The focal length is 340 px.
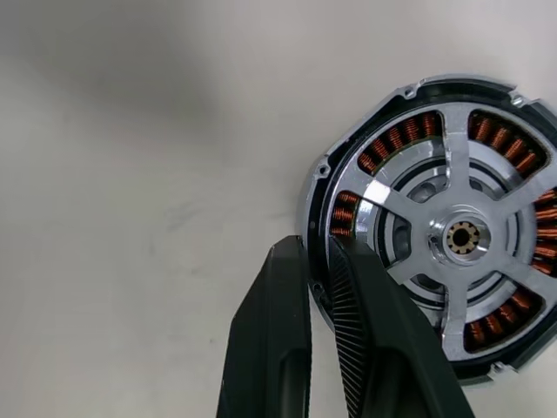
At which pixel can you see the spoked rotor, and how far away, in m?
(462, 234), 0.097 m

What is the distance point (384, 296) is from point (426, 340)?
0.010 m

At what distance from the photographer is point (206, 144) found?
12.6cm

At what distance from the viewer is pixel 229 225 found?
0.126m

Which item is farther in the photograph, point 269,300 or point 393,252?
point 393,252

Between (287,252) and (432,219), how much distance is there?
0.045 metres

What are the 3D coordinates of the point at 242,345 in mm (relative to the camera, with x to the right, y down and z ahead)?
(-6, 24, 61)

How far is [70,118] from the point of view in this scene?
0.381ft

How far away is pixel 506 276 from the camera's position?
9.8 centimetres

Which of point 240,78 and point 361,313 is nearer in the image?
point 361,313

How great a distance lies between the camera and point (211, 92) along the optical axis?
127 millimetres

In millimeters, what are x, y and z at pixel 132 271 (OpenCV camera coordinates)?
(-49, 22, 119)

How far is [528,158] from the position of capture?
10.0cm

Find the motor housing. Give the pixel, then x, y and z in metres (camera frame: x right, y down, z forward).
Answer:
(434, 227), at (0.045, 0.005, 0.096)

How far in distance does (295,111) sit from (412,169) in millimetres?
51

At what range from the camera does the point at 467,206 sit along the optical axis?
0.314ft

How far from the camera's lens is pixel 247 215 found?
12.7 centimetres

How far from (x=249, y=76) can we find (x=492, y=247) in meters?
0.100

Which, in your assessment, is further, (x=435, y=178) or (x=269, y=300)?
(x=435, y=178)
